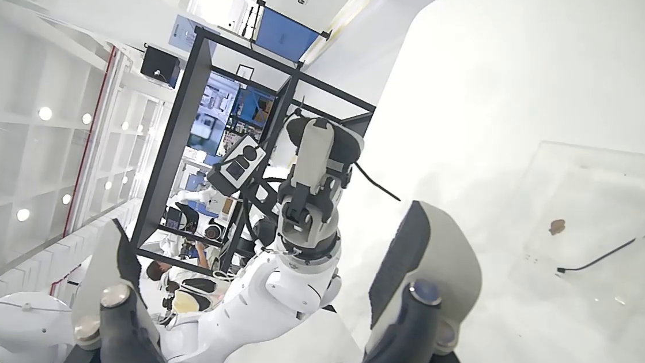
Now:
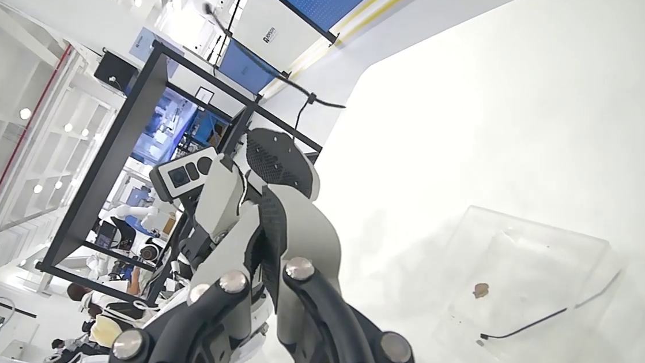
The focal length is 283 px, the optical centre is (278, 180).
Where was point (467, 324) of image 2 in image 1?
[543, 261]
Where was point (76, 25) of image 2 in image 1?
[118, 25]
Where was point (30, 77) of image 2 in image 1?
[85, 84]
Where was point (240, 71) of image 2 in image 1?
[278, 41]
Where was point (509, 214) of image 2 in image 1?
[584, 146]
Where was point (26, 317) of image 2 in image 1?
hidden
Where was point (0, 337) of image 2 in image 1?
hidden
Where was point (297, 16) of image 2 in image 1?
out of view
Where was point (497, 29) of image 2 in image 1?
out of view
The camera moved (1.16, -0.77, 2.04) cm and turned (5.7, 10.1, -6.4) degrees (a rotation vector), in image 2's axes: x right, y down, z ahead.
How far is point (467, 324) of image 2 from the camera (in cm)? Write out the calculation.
In image 1: (543, 261)
Lens distortion: too large to triangulate
Depth by eye ≈ 22.8 cm
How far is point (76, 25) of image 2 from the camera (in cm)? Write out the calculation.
In image 1: (118, 25)
Lens distortion: too large to triangulate
Depth by eye ≈ 271.0 cm
